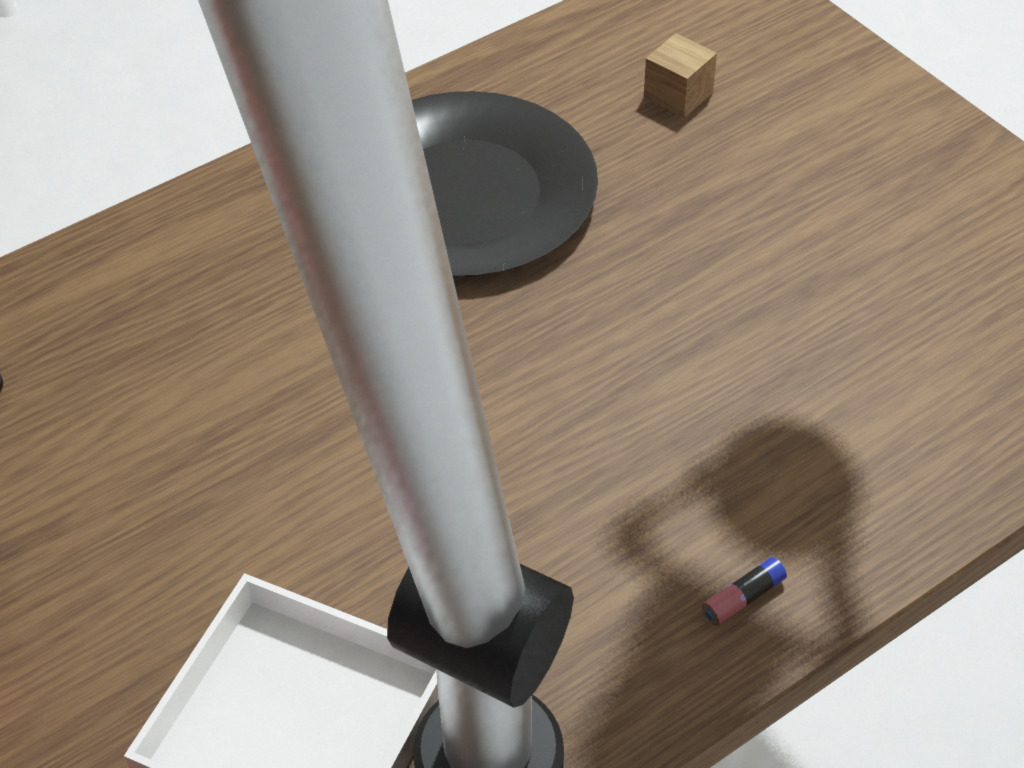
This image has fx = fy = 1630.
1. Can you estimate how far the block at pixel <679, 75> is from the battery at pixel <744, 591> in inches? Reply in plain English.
A string stretched from the battery at pixel <744, 591> to the block at pixel <679, 75> would measure 16.1 inches.
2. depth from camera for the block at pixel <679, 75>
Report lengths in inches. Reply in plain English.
The z-distance from the camera to the block at pixel <679, 75> is 44.5 inches.
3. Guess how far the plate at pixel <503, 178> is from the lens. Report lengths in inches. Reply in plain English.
From the lens, the plate at pixel <503, 178> is about 43.8 inches away.
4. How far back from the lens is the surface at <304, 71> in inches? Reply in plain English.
The depth of the surface at <304, 71> is 15.0 inches.
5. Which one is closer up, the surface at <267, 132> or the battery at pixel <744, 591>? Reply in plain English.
Comparing the surface at <267, 132> with the battery at pixel <744, 591>, the nearer to the camera is the surface at <267, 132>.
